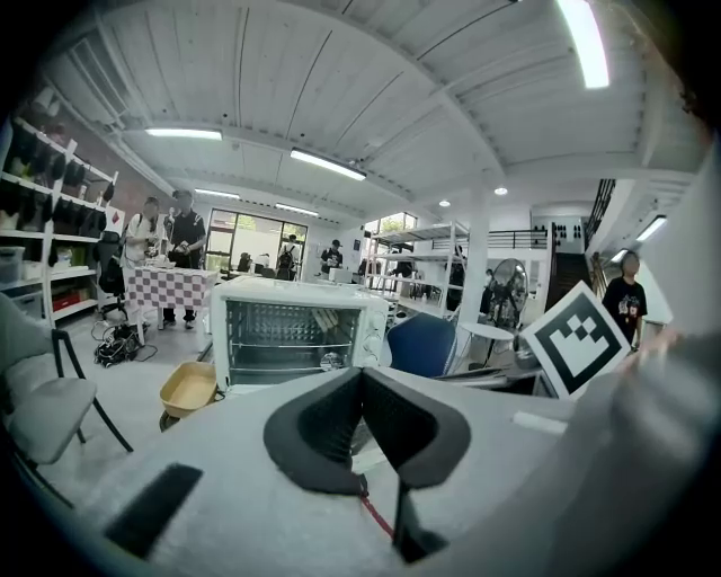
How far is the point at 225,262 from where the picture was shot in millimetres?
4294

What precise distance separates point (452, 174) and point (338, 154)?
195.9 cm

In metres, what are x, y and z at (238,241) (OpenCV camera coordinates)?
(-3.501, -1.174, 4.183)

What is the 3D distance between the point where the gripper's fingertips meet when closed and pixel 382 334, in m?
0.375

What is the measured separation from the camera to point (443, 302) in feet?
7.105

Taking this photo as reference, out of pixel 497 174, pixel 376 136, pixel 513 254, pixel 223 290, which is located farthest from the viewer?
pixel 513 254

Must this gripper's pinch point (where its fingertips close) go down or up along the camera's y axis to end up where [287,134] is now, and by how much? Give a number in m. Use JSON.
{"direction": "up", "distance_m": 2.265}

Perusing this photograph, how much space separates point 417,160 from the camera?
2306 millimetres

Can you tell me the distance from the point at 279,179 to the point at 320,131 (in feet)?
6.465

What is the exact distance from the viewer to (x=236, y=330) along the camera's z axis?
0.389 m

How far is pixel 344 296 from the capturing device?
426 millimetres

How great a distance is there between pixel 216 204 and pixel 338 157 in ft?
13.515

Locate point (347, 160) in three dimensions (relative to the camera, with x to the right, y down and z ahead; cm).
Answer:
(-22.9, -212.1, 257.4)

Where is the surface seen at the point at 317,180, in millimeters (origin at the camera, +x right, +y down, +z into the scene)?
(-964, -2256, 3373)

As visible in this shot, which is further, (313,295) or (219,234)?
(219,234)

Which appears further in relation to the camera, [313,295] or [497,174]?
[497,174]

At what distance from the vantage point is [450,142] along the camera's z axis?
5.737 ft

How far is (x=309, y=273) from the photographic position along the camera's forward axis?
525.5cm

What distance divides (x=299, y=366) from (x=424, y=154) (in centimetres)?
299.3

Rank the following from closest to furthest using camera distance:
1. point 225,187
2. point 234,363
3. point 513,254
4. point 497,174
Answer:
point 234,363 → point 497,174 → point 225,187 → point 513,254

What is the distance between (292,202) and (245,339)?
179.97 inches

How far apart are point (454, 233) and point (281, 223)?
4582 millimetres

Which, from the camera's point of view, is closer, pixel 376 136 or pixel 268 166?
pixel 376 136

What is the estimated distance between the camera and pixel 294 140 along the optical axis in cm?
207.7

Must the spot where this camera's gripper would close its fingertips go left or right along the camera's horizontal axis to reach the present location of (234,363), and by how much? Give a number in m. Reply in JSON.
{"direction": "left", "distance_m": 0.337}

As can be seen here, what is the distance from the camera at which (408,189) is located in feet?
10.739

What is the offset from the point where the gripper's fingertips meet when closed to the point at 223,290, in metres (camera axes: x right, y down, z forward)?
(-0.282, -0.038, 0.176)
